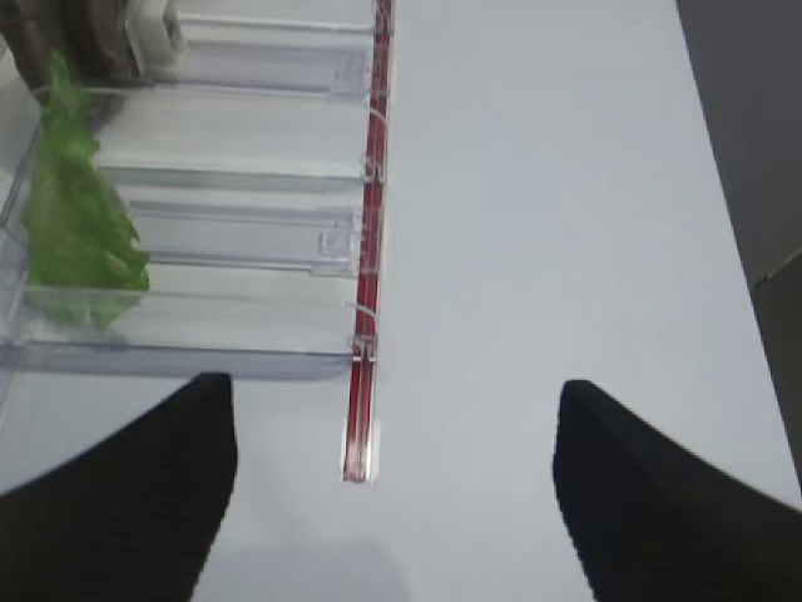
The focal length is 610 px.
Would you say the ruffled cabbage is less than 27cm from the gripper's fingertips? (Y/N)
Answer:
Y
Give the along-axis distance from the fingertip plane to the red strip. Round it.
Answer:
approx. 15cm
Does the end effector have to travel left to line up with the red strip? (Y/N)
Answer:
Y
